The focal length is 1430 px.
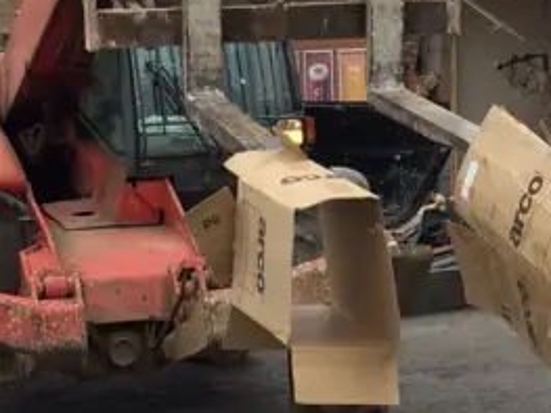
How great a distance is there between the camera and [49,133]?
24.6 ft

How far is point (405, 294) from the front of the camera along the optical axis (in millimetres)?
5681

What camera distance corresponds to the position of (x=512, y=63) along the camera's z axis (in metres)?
13.6

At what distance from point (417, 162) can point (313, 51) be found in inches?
122

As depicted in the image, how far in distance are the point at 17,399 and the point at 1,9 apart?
115 feet

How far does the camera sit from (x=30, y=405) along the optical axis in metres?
7.75

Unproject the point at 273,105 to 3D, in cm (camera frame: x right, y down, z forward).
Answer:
(-1, -48, 688)

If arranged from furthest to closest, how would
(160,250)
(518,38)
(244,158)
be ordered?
1. (518,38)
2. (160,250)
3. (244,158)

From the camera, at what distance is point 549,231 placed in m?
4.21

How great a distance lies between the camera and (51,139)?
750 cm

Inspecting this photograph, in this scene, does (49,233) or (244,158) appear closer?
(244,158)

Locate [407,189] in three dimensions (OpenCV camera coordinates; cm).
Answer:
(97, -12, 1045)

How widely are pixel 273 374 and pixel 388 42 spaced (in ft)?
10.3

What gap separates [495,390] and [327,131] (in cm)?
244

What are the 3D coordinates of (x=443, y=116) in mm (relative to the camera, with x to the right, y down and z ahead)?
(606, -326, 5138)

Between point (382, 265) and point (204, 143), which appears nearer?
point (382, 265)

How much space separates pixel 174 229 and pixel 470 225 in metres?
1.92

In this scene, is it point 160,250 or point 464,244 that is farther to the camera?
point 160,250

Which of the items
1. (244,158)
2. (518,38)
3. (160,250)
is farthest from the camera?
(518,38)

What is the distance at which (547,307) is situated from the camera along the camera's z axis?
439cm

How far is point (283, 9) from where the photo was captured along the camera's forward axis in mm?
5548

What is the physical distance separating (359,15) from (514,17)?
8.03 metres

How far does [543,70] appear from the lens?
1340cm
